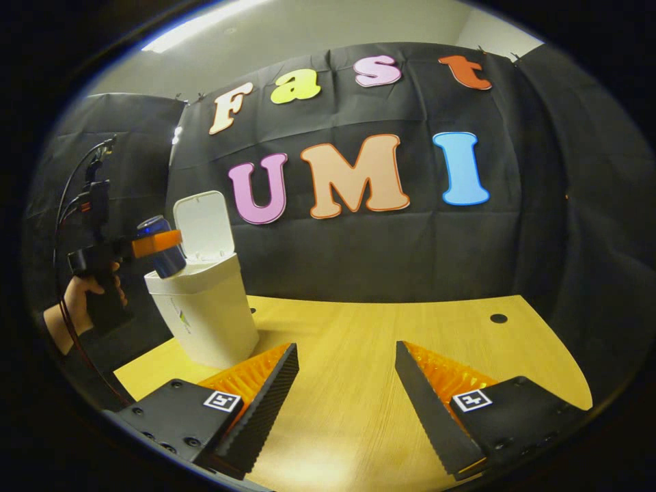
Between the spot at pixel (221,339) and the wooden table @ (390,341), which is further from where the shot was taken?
wooden table @ (390,341)

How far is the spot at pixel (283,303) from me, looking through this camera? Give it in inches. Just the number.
31.1

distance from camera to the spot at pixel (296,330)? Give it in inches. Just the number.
23.3

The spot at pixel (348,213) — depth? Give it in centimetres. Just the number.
74.9

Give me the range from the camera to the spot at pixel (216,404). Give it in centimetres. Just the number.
5.9

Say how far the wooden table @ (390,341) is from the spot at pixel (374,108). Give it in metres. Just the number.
0.847

